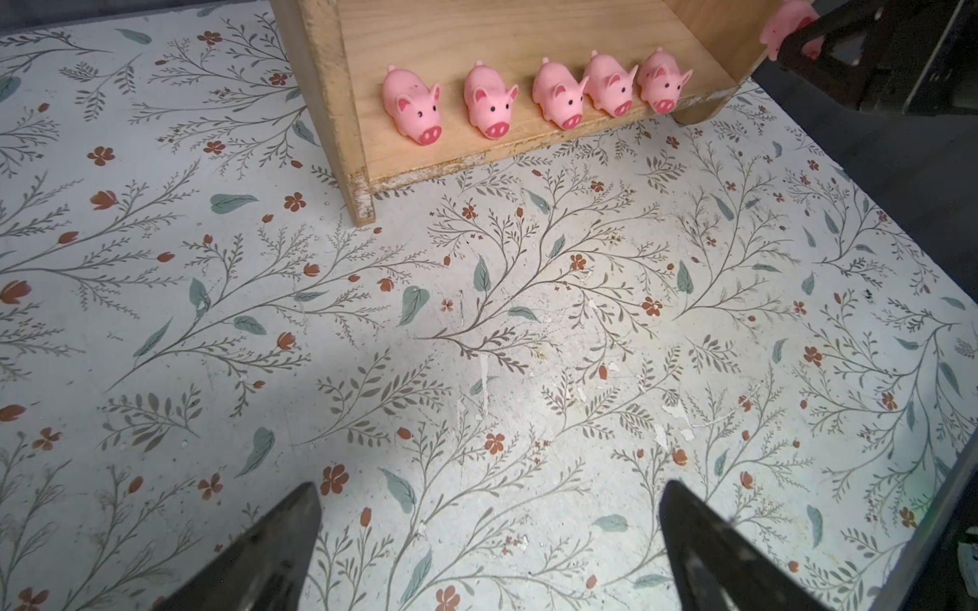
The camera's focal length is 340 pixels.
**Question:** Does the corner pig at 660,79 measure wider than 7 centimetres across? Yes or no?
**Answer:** No.

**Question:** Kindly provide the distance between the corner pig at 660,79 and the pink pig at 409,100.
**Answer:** 21.1 centimetres.

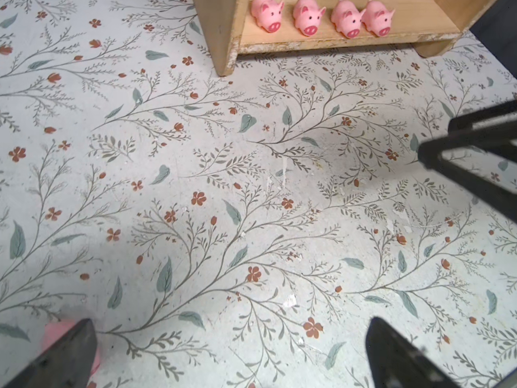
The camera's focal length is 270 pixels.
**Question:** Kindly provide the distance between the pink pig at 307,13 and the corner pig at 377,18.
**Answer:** 10.6 centimetres.

